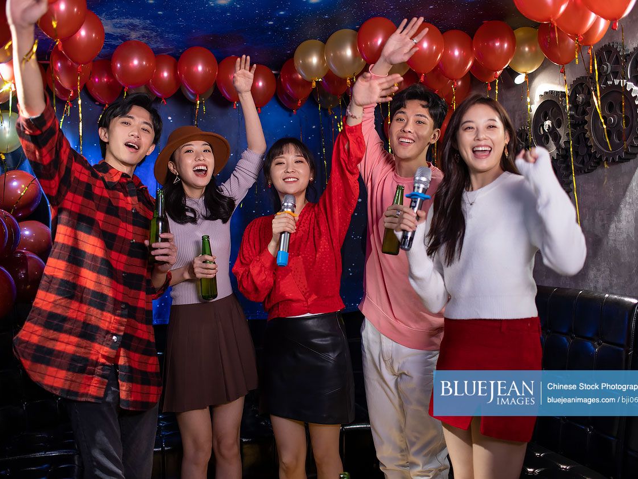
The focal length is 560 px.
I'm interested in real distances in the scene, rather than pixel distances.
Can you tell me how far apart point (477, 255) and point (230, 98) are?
2577 mm

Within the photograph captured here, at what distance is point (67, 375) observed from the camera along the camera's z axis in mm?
1690

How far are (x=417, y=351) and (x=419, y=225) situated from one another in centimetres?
58

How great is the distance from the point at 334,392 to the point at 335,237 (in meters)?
0.64

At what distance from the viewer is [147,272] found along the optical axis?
199cm

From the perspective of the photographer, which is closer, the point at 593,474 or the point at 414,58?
the point at 593,474

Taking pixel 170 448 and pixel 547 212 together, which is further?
pixel 170 448

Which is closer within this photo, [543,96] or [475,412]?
[475,412]

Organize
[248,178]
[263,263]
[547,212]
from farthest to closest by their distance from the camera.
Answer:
[248,178]
[263,263]
[547,212]

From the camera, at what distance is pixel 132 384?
1814 millimetres

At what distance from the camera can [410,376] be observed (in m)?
2.09

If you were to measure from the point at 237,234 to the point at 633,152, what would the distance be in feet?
9.23

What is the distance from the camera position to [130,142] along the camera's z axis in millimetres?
2013

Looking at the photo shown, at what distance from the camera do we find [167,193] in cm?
245

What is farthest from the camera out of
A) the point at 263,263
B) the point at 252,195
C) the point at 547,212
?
the point at 252,195

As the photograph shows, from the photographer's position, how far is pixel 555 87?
11.7 feet

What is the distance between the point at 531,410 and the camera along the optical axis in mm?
1614

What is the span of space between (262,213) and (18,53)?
313 centimetres

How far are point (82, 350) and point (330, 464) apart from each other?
1127mm

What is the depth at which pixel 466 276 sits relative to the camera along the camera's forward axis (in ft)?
5.54

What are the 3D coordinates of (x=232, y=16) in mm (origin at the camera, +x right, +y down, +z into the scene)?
(-510, -1322, 3298)

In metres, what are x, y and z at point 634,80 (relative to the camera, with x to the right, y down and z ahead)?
(1.62, -0.81, 2.87)

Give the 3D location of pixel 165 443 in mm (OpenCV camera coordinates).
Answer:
(-824, 1092, 2980)
